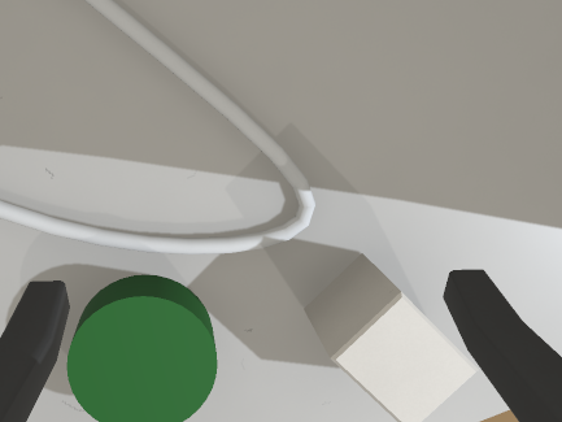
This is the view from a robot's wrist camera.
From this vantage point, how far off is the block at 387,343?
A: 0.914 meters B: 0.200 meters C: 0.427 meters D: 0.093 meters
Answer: B
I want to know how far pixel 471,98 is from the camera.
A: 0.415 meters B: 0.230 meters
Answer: B
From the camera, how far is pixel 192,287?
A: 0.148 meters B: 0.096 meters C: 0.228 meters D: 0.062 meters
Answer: C
